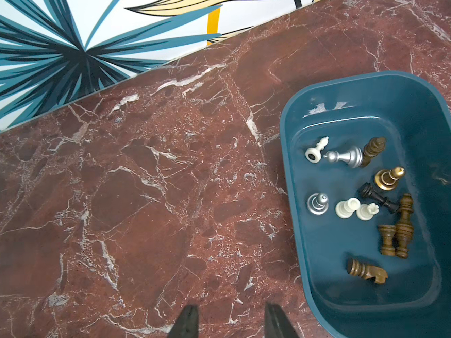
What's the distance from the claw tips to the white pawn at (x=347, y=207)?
~0.219 m

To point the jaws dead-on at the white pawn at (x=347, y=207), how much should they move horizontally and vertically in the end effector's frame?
0.136 m to the right, 0.054 m down

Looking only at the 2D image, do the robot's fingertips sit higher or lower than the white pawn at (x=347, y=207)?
lower

